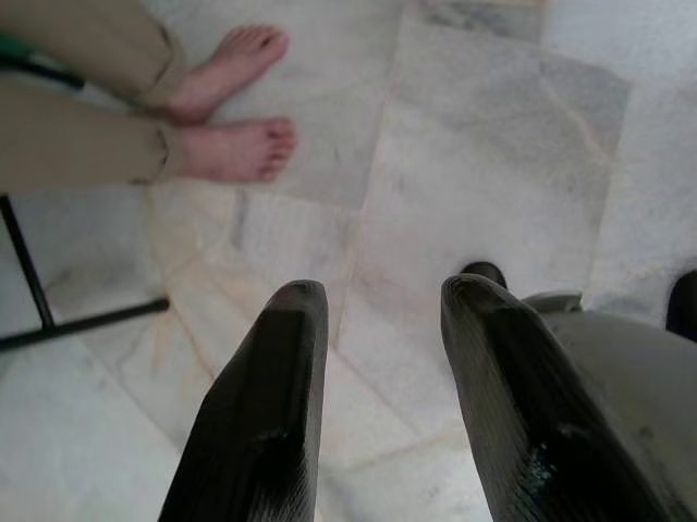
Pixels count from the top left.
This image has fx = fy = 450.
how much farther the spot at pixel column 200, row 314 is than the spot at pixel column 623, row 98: 15 centimeters
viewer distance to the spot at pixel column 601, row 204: 60 centimeters
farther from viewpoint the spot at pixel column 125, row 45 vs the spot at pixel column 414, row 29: the spot at pixel column 414, row 29
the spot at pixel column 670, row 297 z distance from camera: 59 centimeters
